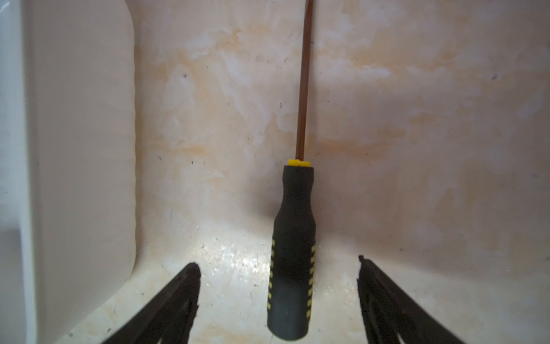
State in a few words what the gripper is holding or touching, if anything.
Nothing, the gripper is empty
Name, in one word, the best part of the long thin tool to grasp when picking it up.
Handle
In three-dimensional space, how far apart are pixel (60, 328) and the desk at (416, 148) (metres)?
0.209 meters
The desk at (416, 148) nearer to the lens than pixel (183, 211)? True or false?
true
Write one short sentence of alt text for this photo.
A screwdriver with a black and yellow handle lies on a marbled surface beside a white container.
